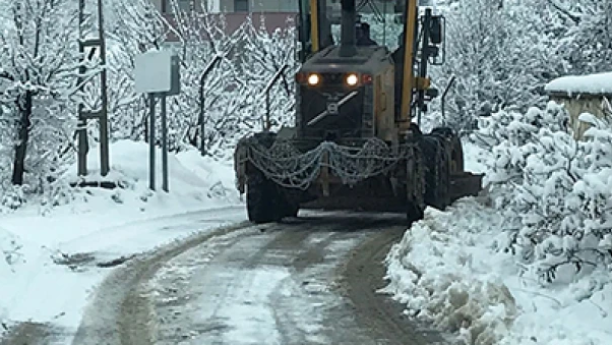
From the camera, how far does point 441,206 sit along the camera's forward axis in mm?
18954

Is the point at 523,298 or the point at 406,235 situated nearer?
the point at 523,298

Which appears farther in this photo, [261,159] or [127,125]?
[127,125]

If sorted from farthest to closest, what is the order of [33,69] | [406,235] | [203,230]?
[33,69] > [203,230] > [406,235]

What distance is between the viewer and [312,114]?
18.5m

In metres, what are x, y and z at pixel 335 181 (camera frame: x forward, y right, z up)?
(18.08, 0.41, -0.12)

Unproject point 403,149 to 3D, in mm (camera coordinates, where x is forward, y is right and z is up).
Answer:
(17794, 1296, 314)

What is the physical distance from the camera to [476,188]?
70.3ft

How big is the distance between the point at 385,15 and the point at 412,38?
0.52 m

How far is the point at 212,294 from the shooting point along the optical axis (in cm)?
1177

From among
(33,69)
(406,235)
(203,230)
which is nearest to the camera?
(406,235)

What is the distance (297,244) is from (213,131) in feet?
51.1

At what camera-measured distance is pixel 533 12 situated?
117 ft

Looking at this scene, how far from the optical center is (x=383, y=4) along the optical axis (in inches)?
776

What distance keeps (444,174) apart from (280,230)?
300cm

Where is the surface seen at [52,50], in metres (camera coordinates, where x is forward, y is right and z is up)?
(21.49, -4.15, 2.00)

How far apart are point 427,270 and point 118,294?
2.80 metres

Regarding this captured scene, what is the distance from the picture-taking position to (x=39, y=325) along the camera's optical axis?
10405 millimetres

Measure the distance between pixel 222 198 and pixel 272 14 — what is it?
20565 millimetres

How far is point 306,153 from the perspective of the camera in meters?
18.0

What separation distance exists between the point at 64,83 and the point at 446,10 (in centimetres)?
2658

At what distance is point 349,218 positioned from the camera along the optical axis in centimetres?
1998

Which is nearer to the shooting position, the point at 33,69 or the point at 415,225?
the point at 415,225
